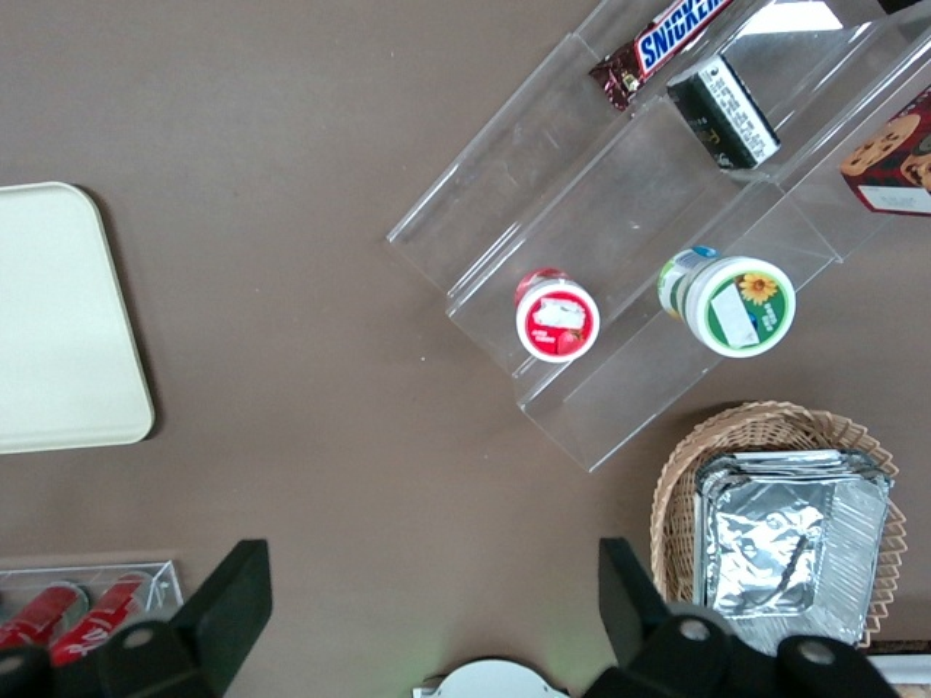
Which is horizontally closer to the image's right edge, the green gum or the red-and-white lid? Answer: The green gum
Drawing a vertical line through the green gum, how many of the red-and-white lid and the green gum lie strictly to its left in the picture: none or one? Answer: One
